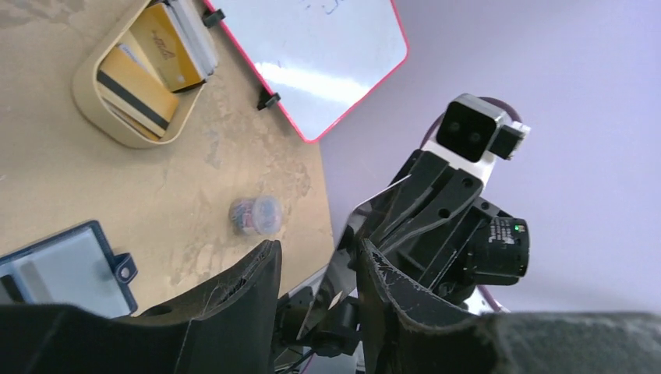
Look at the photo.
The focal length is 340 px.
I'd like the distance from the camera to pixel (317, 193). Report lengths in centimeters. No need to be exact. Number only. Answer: 76
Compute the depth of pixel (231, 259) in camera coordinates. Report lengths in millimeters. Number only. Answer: 490
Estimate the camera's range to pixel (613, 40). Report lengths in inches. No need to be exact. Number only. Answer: 22
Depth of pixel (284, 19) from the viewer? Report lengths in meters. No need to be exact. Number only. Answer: 0.54
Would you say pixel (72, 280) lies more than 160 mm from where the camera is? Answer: yep
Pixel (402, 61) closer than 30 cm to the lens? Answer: nope
